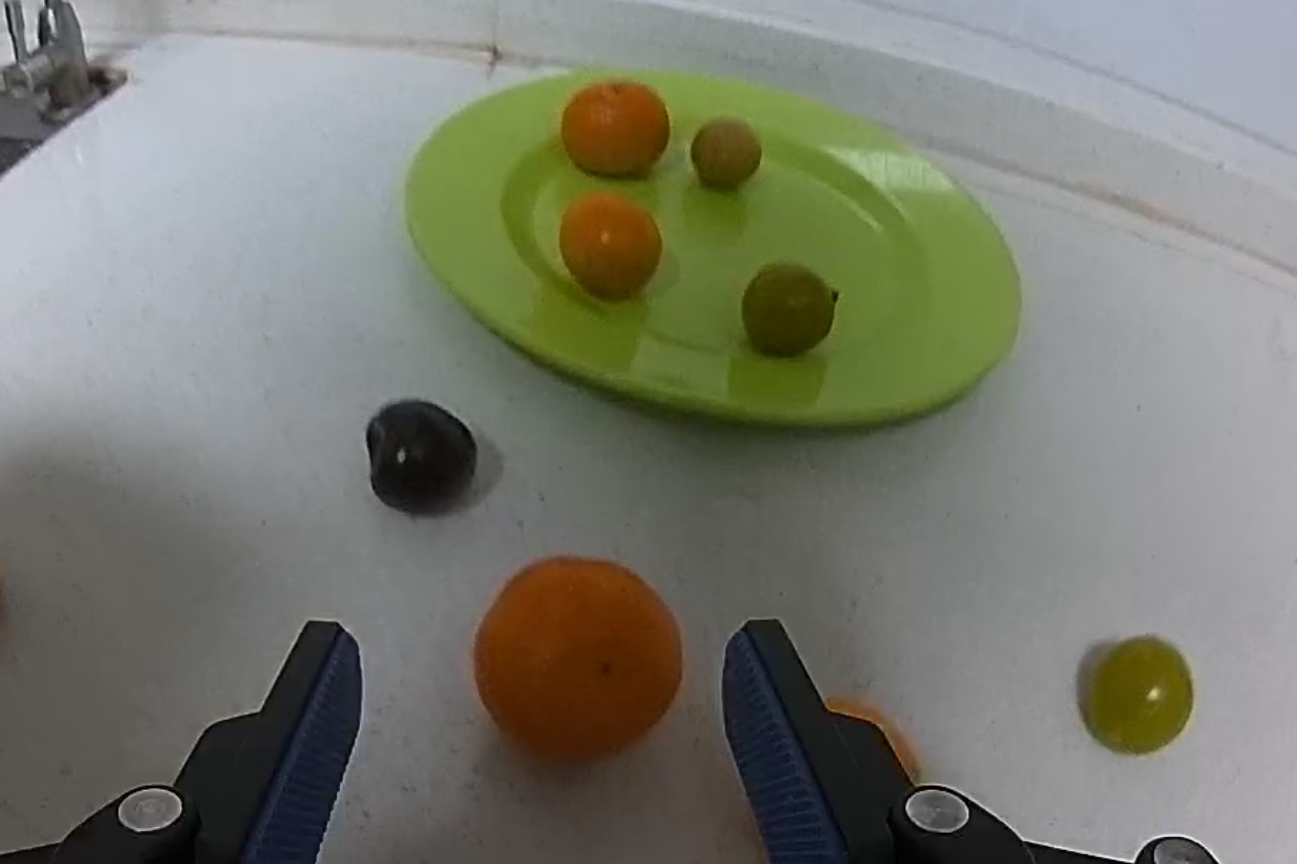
How wide do my fingers need to spread to hold the yellow-green fruit at [786, 302]? In cm, please. Format: JSON
Answer:
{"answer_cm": 2.8}
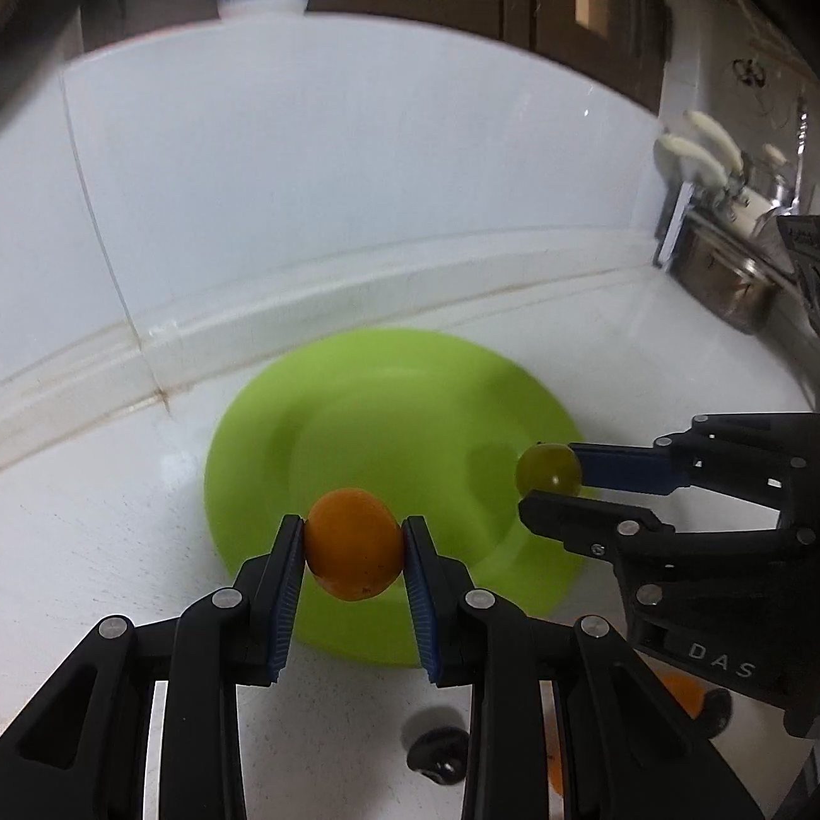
How wide do my fingers need to spread to hold the small orange fruit at [351, 533]? In cm, please. Format: JSON
Answer:
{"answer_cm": 2.7}
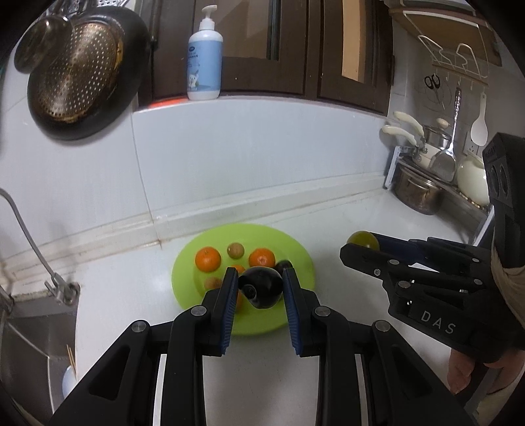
How wide do my fingers need to spread to hold the dark fruit at [261, 283]? In cm, please. Format: JSON
Answer:
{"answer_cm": 2.4}
